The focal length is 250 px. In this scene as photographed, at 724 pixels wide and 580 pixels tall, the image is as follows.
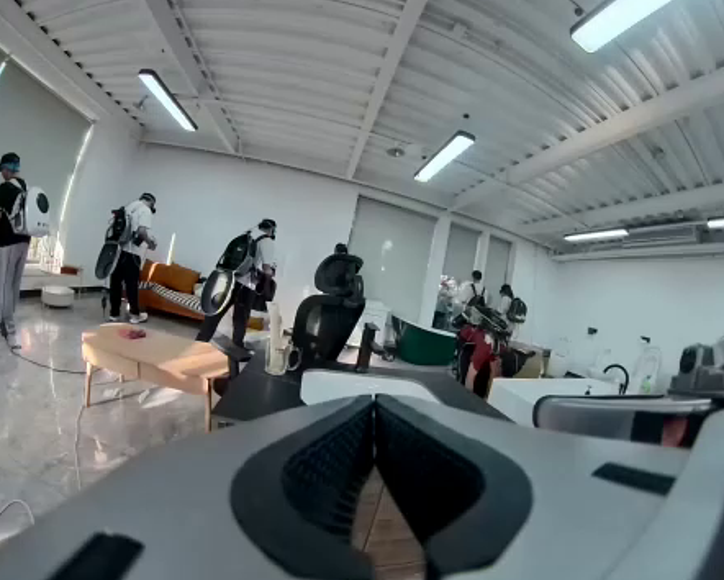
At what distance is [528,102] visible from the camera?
153.9 cm

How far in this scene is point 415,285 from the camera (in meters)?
4.412

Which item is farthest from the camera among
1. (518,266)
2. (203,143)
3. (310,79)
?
(518,266)

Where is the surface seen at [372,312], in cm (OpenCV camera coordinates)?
(16.3, 34.5, 381.1)

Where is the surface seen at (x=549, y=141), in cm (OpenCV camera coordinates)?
(194.1, -152.9, 191.1)

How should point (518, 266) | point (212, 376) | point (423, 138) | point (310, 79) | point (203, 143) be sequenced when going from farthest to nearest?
point (518, 266) > point (203, 143) > point (423, 138) > point (310, 79) > point (212, 376)

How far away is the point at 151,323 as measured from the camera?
2.646m

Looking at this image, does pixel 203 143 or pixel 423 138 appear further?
pixel 203 143

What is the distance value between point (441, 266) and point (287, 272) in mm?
2712

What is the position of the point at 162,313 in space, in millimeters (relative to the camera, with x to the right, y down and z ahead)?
(-2963, 385, 3156)

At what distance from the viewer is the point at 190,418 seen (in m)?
1.395

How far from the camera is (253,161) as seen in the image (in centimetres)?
361.5

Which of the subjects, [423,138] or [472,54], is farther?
[423,138]

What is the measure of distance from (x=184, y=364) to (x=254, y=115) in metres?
3.036

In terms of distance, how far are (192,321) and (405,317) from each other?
11.359ft

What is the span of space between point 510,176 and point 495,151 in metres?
0.461

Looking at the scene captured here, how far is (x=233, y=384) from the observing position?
0.602 m

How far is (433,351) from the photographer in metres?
3.777

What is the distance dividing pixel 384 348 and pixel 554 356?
3471mm

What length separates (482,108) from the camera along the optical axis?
181.7 centimetres

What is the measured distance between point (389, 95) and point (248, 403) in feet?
8.613

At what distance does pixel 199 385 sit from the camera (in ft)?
3.750
